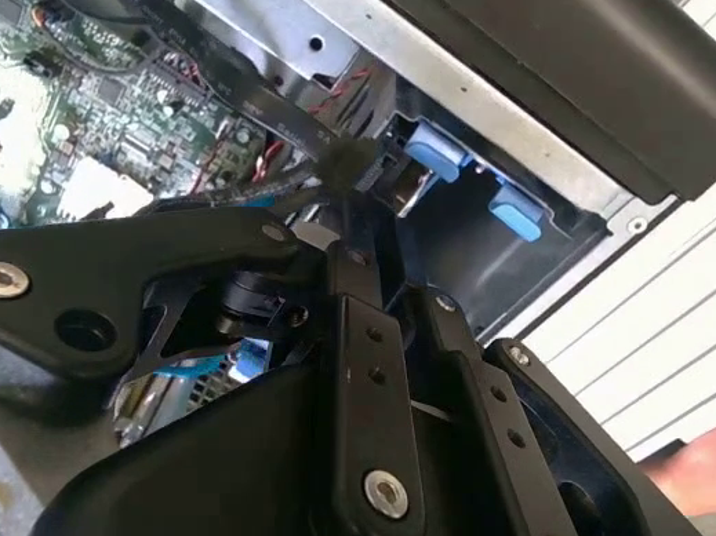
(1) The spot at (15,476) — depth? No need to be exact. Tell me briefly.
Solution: It's about 61 millimeters away.
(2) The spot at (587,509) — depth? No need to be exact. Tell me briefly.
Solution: It's about 98 millimeters away.
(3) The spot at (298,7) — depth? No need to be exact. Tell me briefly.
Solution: It's about 190 millimeters away.
